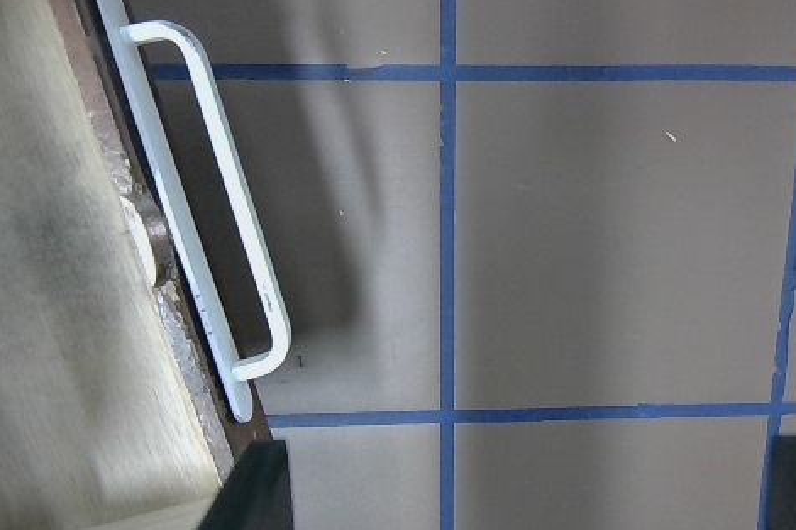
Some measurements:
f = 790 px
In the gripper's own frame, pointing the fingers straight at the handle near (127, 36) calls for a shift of 16.1 cm to the left and 9.5 cm up.
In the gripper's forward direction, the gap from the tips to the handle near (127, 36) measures 19.7 cm.
